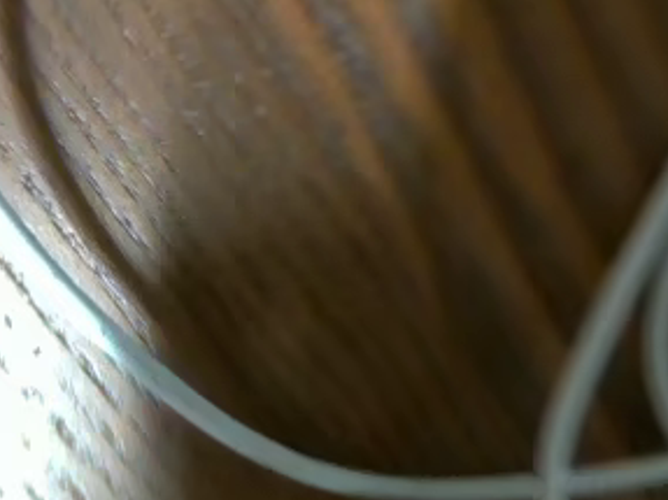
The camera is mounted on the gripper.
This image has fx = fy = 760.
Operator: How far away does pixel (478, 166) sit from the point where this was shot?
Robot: About 9.5 cm
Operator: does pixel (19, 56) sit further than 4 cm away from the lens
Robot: Yes
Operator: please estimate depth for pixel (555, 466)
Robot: About 10.4 cm
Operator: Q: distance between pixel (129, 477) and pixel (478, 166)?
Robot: About 5.9 cm
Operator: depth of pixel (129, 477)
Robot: About 9.7 cm
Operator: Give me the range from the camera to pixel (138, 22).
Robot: About 8.8 cm
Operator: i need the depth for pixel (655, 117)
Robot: About 9.6 cm
